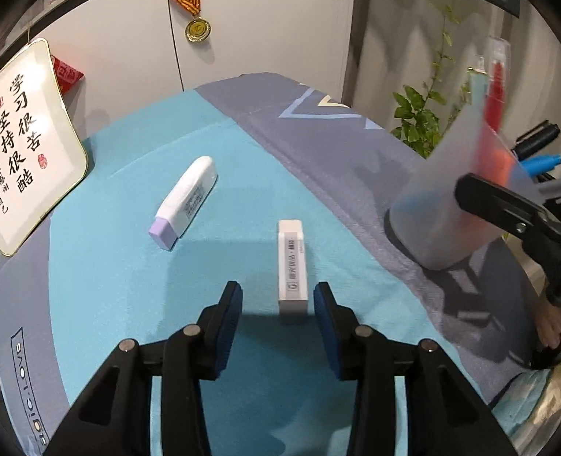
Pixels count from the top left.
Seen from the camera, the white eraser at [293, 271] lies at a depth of 12 centimetres.
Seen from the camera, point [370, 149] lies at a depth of 21 centimetres.
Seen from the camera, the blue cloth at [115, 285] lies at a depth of 12 centimetres.
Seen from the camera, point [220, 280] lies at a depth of 13 centimetres.
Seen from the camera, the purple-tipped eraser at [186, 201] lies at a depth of 14 centimetres.
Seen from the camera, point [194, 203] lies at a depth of 15 centimetres.
